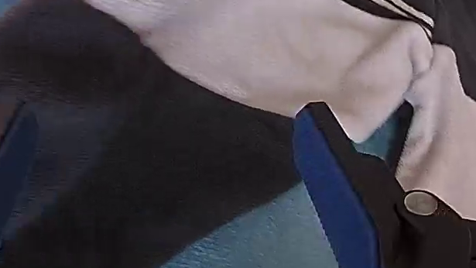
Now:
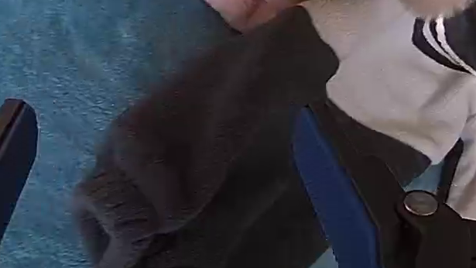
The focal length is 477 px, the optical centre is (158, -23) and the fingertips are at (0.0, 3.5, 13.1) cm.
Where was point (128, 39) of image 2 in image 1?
out of view
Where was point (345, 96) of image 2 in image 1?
[215, 69]
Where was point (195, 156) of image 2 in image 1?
out of view
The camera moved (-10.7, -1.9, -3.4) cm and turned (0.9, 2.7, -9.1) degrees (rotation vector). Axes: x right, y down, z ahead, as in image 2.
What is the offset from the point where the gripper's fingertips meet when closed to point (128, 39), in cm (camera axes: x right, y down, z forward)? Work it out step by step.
Match in image 1: out of view, so can't triangulate
Depth by eye: about 21.7 cm
Right of the camera = (x - centre x) * depth / focal length = (128 - 158) * 21.7 / 477 = -1.4 cm
Down from the camera = (y - centre y) * depth / focal length = (39 - (-23)) * 21.7 / 477 = 2.8 cm
From the fingertips = (right, down, depth) - fingertips = (-1.4, 2.8, 21.7) - (0.0, 3.5, 13.1) = (-1.4, -0.7, 8.6) cm
Between the fingers? no
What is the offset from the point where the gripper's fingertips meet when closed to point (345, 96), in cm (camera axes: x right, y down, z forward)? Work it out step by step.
Match in image 1: (215, 69)
Lens distortion: too large to triangulate
Depth by eye: about 26.7 cm
Right of the camera: about 11.3 cm
Down from the camera: about 7.2 cm
From the fingertips = (right, down, depth) - fingertips = (11.3, 7.2, 26.7) - (0.0, 3.5, 13.1) = (11.3, 3.7, 13.6) cm
Between the fingers? no
